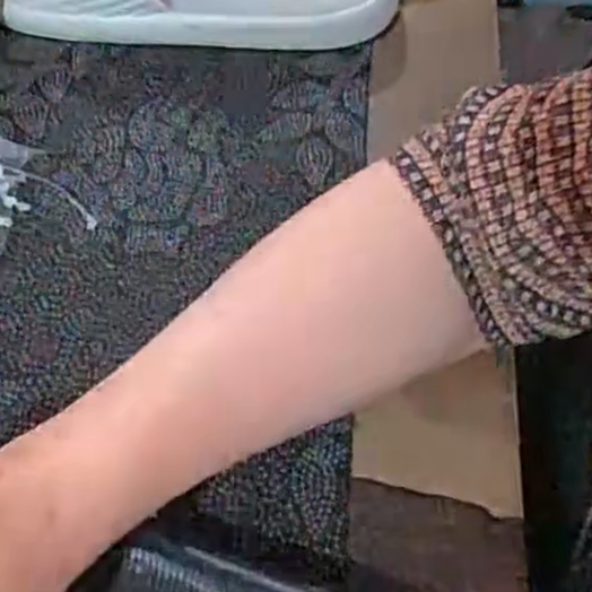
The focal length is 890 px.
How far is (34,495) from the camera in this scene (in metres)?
0.267

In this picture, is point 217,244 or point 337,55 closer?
point 217,244

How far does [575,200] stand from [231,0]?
26.3 centimetres

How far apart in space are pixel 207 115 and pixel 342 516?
0.215m

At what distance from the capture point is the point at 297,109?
46.7 cm

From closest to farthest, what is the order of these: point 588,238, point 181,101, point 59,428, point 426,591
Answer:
point 59,428
point 588,238
point 426,591
point 181,101

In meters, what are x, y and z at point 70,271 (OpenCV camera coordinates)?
(-0.107, -0.011, 0.414)

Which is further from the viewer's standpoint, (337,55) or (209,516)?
(337,55)

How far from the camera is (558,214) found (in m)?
0.315

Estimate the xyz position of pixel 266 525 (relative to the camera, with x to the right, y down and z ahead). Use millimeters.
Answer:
(-12, 87, 354)

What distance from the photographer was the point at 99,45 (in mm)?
484

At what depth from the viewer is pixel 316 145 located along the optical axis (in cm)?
45.4

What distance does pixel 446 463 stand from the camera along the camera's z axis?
372 mm

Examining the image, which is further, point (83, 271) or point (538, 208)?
point (83, 271)

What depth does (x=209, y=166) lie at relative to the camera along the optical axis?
0.447 m

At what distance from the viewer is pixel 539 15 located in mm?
832

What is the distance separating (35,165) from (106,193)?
39mm

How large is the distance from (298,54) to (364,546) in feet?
0.861

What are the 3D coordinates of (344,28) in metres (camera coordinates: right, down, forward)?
(0.027, -0.147, 0.478)

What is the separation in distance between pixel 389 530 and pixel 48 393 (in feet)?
0.499

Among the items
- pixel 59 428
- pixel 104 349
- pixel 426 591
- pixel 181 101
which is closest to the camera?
pixel 59 428

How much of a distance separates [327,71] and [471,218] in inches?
7.00

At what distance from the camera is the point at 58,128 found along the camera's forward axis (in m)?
0.455
